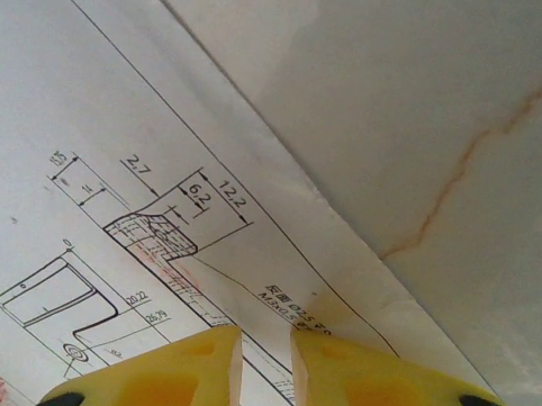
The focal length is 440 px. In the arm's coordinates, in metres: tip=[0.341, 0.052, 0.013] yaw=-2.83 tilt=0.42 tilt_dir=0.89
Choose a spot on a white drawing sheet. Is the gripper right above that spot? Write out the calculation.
White drawing sheet: at (106, 209)
Going straight down, the gripper lands at: (270, 343)
Offset right in the picture ≈ -0.034 m
Offset up in the picture ≈ 0.028 m
Picture right, in the arm's axes = (cos(yaw), sin(yaw)) = (cos(-2.83), sin(-2.83)) = (-0.952, -0.307)
Picture up, in the arm's axes = (-sin(yaw), cos(yaw)) = (0.307, -0.952)
Move = offset right × picture right + offset up × picture up = -0.034 × (-0.952, -0.307) + 0.028 × (0.307, -0.952) = (0.041, -0.016) m
Target = tip + move = (0.341, 0.052) + (0.041, -0.016) = (0.382, 0.036) m
Length of the move = √(0.041² + (-0.016)²) = 0.044 m
Lined up (within 0.02 m)? 0.044 ≥ 0.02, so no
